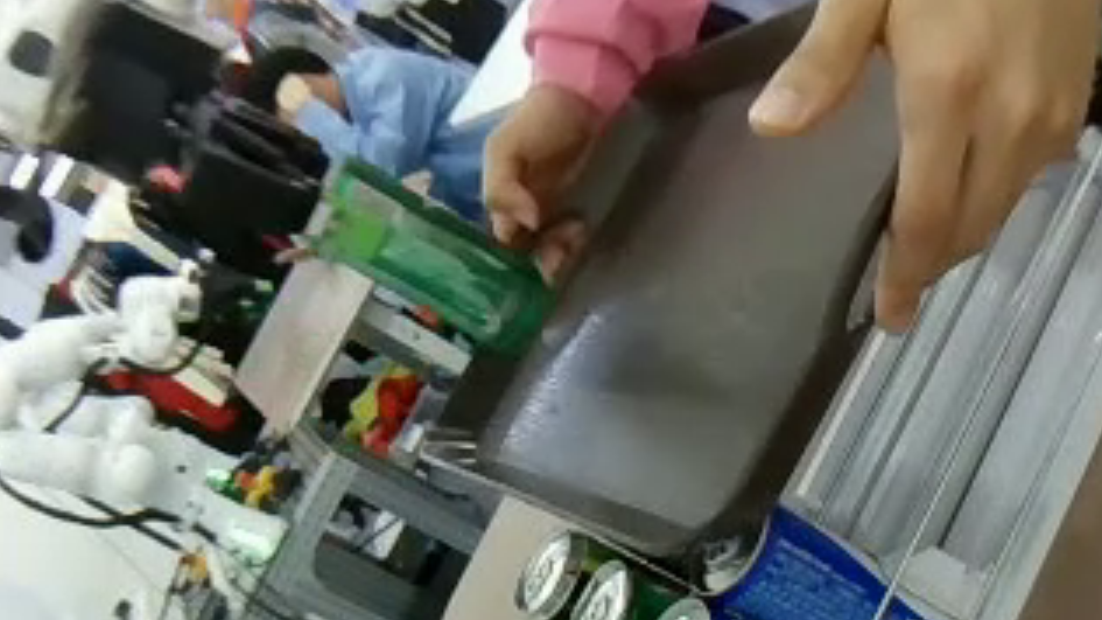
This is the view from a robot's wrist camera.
I'm about to grab the green can at (386, 229). How wide is it?
Answer: about 5 cm
Please report the distance between the lens and the rack at (946, 464).
Answer: about 68 cm
